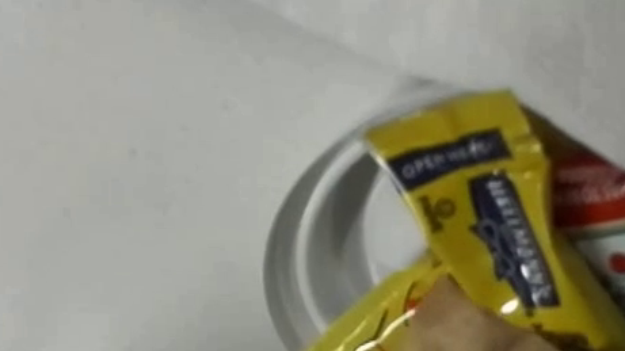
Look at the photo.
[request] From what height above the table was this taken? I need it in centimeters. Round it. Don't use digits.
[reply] Fifteen centimetres.
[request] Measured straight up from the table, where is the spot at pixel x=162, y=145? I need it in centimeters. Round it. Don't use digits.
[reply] Zero centimetres.
